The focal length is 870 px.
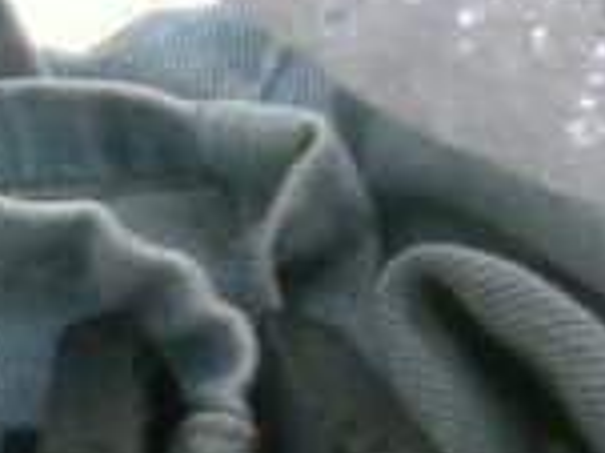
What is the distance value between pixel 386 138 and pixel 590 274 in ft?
0.111

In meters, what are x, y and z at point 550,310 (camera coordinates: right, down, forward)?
(0.026, 0.009, 0.099)

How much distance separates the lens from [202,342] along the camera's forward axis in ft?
0.313

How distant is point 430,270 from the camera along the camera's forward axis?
10.7cm

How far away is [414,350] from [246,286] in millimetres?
21

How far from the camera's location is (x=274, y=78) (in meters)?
0.146

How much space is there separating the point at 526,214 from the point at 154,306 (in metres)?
0.042

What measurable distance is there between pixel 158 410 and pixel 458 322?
0.123 feet

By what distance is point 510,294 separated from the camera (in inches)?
3.97

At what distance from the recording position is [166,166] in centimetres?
12.4

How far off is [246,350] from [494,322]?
0.028m

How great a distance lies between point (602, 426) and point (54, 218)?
6.2cm

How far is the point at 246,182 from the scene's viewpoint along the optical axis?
12.0 cm

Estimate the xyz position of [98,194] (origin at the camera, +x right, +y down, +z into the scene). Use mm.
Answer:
(-29, -5, 122)

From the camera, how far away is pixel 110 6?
242 mm

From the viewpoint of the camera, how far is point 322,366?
0.088 metres

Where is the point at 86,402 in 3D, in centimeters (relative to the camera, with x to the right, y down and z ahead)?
(-2.0, 1.6, 7.8)

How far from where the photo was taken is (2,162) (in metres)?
0.118
